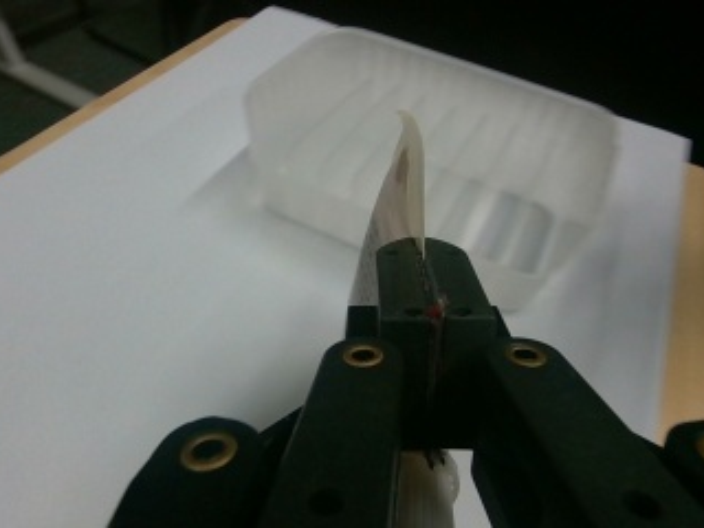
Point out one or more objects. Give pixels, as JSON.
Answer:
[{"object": "pouch", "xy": [399, 207]}]

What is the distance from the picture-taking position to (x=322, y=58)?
1.241 feet

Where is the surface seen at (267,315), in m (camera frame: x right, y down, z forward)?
(-0.055, 0.034, 0.314)

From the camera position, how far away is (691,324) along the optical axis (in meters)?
0.347

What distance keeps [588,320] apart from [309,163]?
0.720 ft

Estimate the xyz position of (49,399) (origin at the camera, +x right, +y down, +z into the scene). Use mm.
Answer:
(-169, 76, 272)

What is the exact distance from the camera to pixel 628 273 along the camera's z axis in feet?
1.154

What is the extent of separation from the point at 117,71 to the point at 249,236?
1.630 meters

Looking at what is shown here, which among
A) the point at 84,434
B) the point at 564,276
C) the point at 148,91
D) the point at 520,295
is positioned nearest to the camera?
the point at 84,434

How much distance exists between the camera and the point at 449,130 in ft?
1.272

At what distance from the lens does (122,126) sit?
0.430 metres

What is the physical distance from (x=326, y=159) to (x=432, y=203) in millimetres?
101

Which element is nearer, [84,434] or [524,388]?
[524,388]

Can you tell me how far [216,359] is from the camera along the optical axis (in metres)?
0.293

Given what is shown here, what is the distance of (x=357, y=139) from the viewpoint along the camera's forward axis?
13.33 inches

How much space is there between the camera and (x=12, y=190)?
37.4 cm

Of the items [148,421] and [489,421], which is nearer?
[489,421]

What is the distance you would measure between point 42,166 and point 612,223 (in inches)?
18.38
